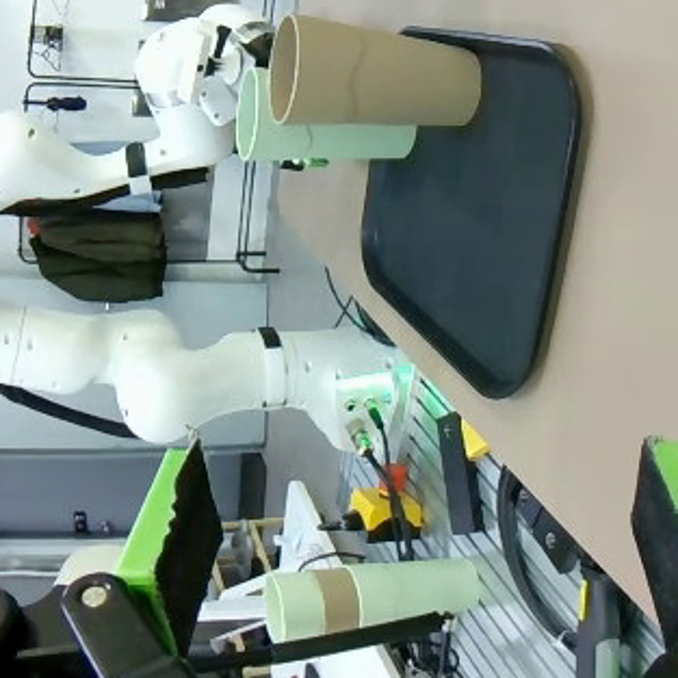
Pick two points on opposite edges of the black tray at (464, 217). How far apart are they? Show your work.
Physical size ≈ 26.4 cm
Edges: (440, 353), (496, 38)
Apparent size = √((496 − 440)² + (353 − 38)²) = 320 px
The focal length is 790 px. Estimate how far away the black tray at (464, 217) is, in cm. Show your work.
Depth = focal length × physical size / apparent size = 790 × 26.4 / 320 = 65.2 cm
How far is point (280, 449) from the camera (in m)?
4.630
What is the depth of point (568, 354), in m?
0.513
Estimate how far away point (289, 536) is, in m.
1.417
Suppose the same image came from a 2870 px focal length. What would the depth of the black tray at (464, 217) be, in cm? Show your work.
Depth = focal length × physical size / apparent size = 2870 × 26.4 / 320 = 236.8 cm
